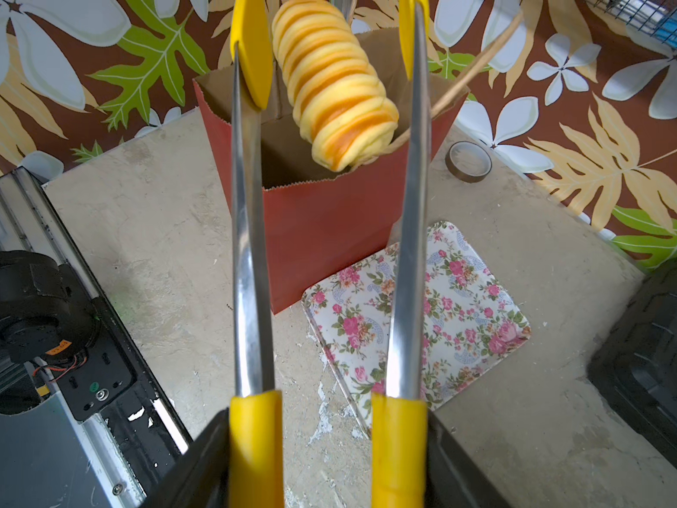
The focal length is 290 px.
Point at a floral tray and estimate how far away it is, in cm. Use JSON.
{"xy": [477, 327], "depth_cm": 44.1}
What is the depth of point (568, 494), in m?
0.365
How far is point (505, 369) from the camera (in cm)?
42.3
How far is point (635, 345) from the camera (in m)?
0.387
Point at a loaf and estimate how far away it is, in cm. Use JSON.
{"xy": [344, 114], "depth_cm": 16.6}
